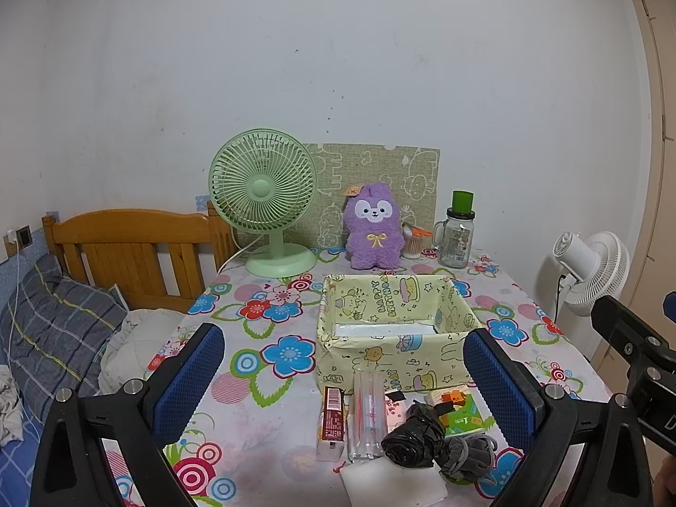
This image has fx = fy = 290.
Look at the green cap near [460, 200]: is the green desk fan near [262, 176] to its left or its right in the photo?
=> left
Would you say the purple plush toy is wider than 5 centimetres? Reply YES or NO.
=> YES
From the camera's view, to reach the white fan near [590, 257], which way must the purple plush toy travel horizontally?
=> right
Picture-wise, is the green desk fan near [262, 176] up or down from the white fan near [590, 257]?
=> up
